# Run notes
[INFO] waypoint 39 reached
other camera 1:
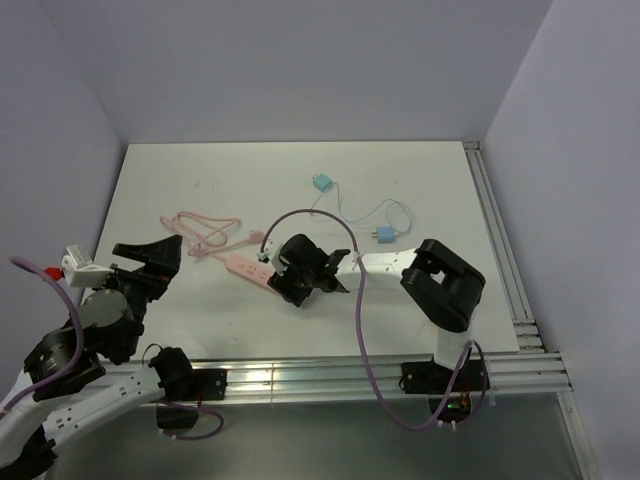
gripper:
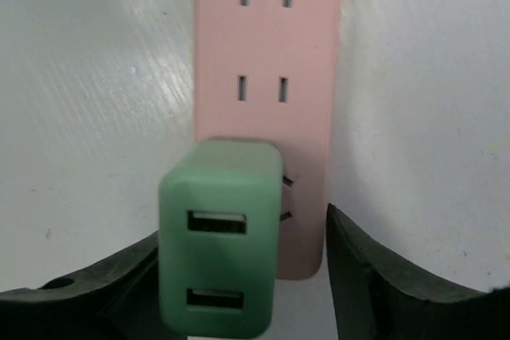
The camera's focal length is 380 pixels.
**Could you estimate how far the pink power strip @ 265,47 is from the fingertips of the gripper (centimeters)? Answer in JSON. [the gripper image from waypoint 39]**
{"value_cm": 6.6}

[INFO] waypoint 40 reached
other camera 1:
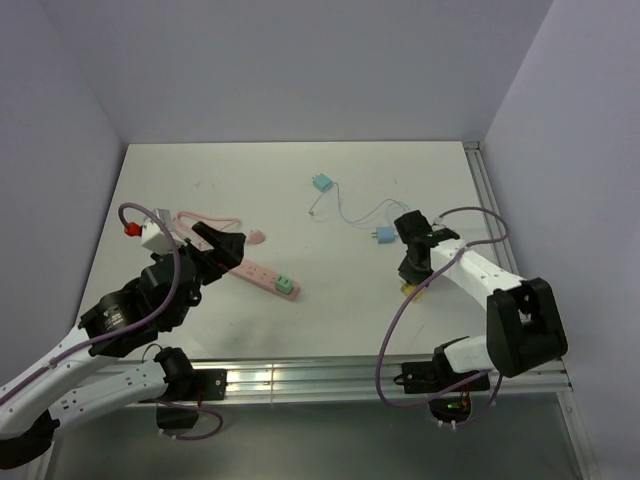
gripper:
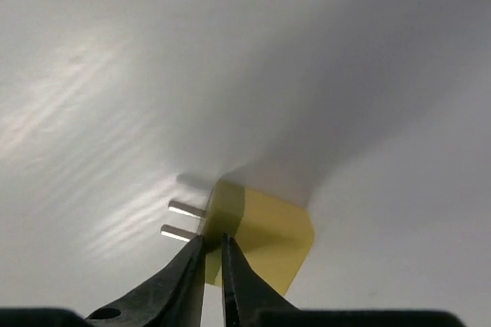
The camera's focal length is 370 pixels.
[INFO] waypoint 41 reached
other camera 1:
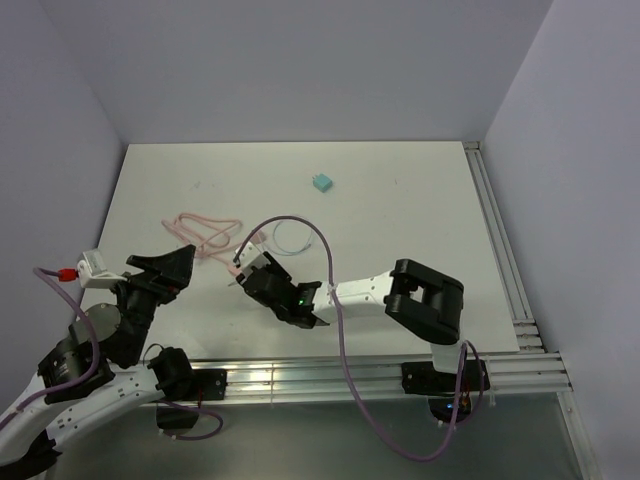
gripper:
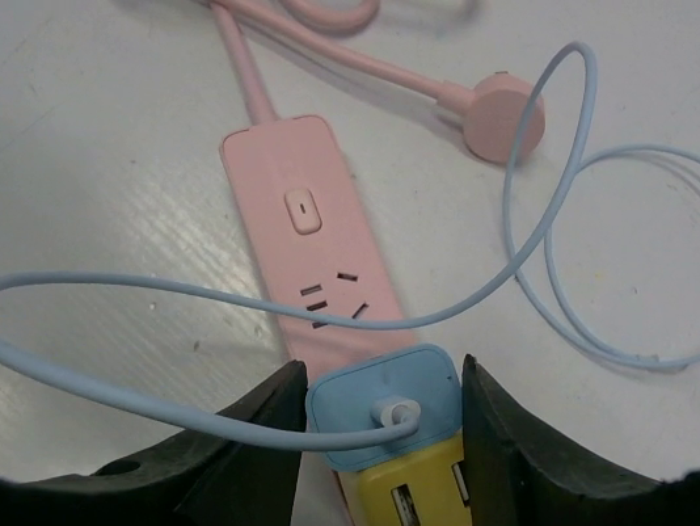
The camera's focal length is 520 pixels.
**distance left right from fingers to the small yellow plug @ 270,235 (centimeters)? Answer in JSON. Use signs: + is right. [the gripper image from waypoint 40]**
{"right_cm": 2.3}

